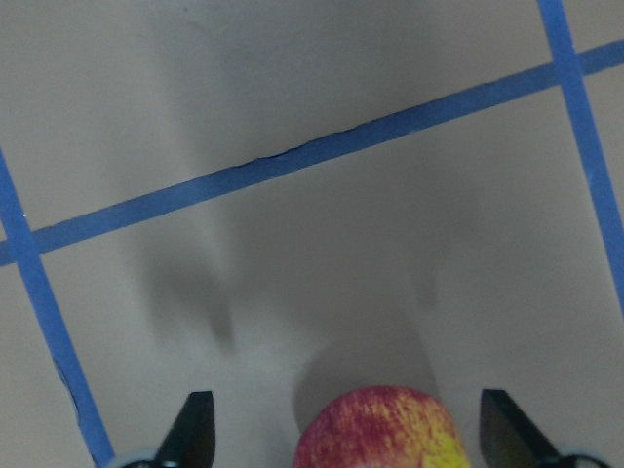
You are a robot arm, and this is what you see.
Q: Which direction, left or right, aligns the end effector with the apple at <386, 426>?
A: right
